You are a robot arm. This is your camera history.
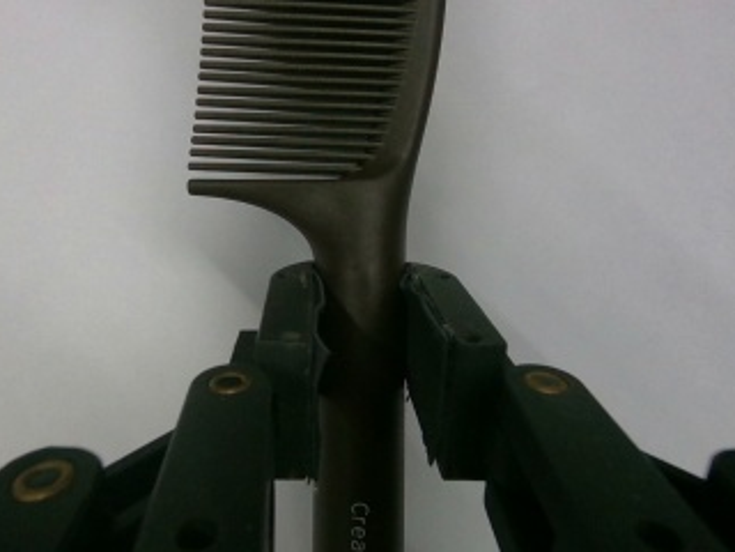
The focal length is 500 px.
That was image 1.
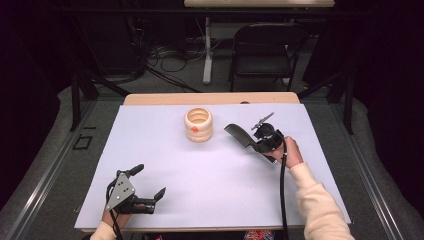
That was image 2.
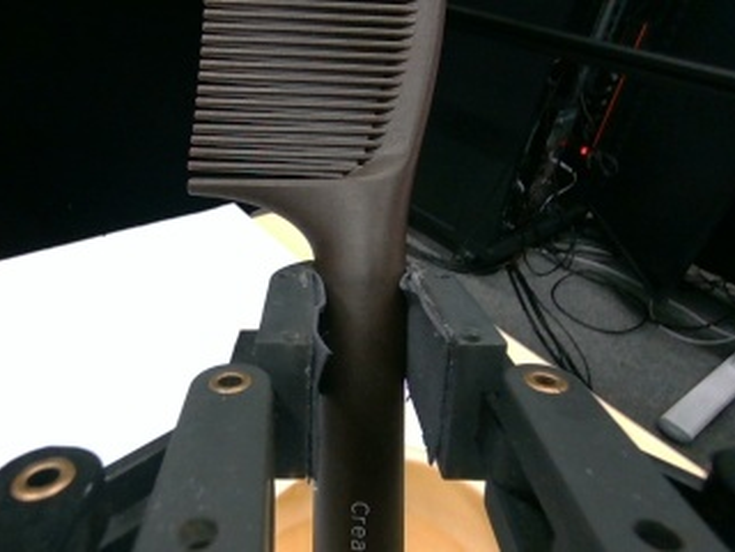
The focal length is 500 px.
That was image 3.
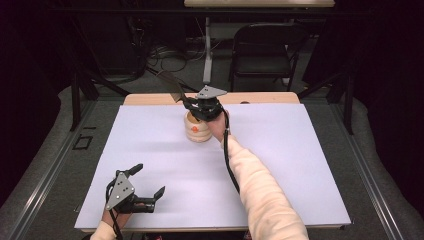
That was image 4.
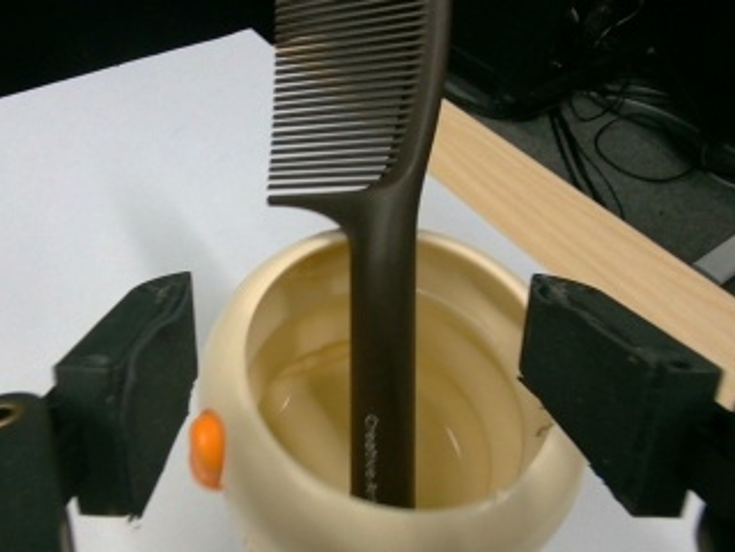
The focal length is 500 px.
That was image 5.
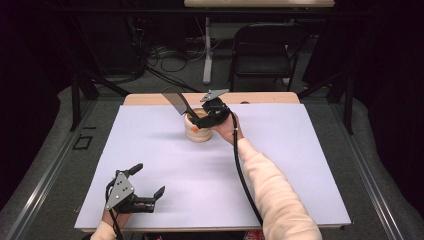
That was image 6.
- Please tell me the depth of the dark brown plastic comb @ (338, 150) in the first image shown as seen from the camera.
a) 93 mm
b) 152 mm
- a) 93 mm
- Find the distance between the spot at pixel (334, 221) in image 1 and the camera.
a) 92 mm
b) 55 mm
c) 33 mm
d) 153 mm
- a) 92 mm
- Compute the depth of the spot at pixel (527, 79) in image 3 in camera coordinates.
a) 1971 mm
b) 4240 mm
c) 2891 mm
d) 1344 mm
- d) 1344 mm
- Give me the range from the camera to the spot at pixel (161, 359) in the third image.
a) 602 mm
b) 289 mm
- b) 289 mm
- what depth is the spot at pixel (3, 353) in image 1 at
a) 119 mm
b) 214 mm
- a) 119 mm
